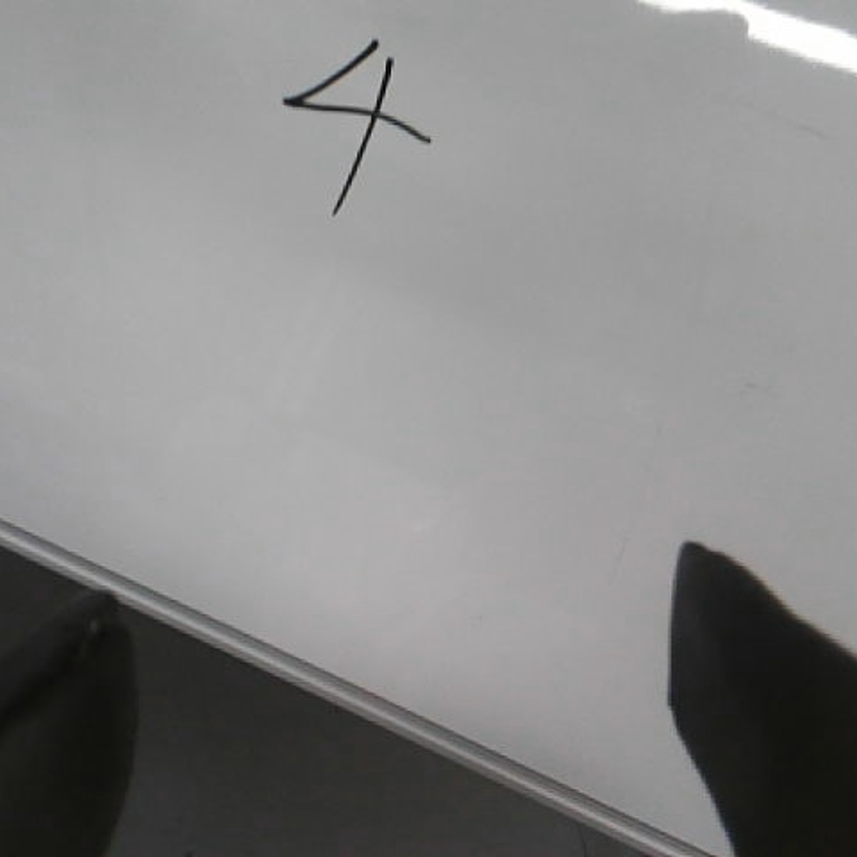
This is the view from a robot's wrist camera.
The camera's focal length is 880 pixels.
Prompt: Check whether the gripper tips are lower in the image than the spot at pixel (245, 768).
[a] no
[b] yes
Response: a

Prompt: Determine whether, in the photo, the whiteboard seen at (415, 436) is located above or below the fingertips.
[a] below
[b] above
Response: b

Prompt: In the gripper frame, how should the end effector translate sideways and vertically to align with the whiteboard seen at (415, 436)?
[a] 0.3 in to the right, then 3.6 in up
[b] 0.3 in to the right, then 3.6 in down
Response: b

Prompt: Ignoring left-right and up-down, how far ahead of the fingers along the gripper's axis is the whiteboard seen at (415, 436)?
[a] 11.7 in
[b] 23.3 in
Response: a

